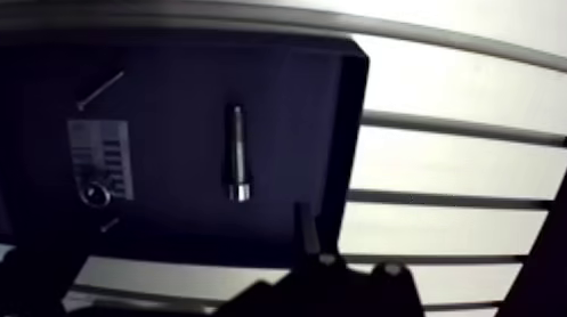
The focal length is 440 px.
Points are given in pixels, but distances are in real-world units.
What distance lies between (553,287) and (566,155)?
1.948m

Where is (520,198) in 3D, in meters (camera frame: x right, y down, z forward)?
(0.161, 0.027, 0.265)

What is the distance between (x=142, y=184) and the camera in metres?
0.239

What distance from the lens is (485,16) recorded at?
207 mm

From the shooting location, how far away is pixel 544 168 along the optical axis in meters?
0.255

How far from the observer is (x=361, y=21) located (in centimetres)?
21.3

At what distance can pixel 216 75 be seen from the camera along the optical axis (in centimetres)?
21.3

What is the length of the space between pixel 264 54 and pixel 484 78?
0.123 meters

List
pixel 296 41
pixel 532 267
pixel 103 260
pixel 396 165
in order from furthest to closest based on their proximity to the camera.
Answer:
pixel 532 267
pixel 103 260
pixel 396 165
pixel 296 41

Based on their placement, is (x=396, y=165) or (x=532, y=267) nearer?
(x=396, y=165)

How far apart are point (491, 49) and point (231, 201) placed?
0.173 m

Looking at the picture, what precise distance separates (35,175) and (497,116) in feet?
0.912

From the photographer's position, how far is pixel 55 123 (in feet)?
0.718

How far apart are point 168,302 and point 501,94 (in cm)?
26.2

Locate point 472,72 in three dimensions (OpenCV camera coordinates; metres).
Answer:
(0.105, -0.048, 0.223)

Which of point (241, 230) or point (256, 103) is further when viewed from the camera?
point (241, 230)

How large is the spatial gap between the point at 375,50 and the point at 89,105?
6.01 inches

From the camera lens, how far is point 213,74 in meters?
0.213

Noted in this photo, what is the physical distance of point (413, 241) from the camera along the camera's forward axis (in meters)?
0.277

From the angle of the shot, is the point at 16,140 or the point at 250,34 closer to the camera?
the point at 250,34

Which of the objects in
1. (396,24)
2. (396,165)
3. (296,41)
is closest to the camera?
(296,41)

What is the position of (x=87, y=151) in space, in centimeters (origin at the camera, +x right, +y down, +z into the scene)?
(-11.0, -0.4, 22.8)

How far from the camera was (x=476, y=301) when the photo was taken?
0.313 m
